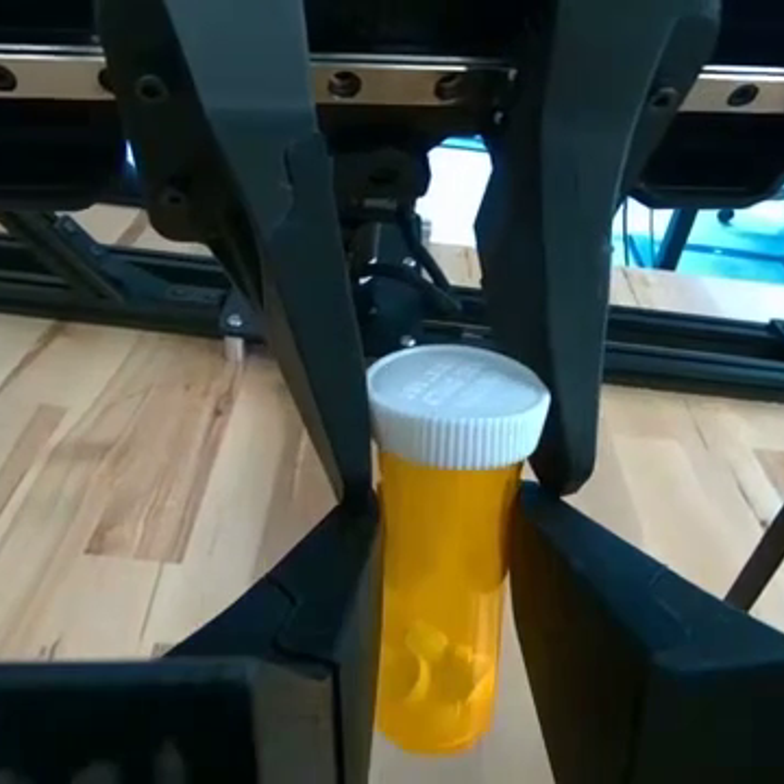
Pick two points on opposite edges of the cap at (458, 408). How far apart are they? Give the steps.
Real size ≈ 2.3 cm
Opposite edges: (373, 408), (547, 408)
Apparent size = 547 - 373 = 174 px
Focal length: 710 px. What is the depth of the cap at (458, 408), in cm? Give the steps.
Depth = focal length * real size / apparent size = 710 * 2.3 / 174 = 9.4 cm
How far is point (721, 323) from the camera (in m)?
0.512
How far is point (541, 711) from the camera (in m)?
0.087
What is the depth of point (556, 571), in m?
0.080
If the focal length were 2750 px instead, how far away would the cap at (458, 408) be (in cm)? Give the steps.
Depth = focal length * real size / apparent size = 2750 * 2.3 / 174 = 36.4 cm
